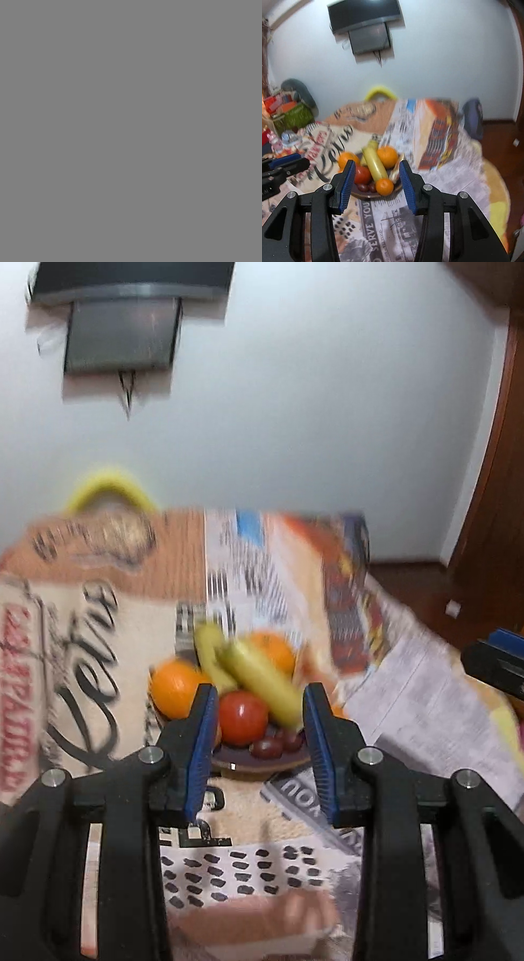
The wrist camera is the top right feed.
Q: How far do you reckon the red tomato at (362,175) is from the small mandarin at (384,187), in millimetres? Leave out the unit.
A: 65
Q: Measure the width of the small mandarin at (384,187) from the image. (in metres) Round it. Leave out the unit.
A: 0.04
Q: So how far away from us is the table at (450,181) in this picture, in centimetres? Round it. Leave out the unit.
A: 25
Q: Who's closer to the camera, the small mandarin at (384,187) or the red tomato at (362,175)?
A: small mandarin
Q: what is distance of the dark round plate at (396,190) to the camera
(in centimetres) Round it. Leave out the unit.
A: 27
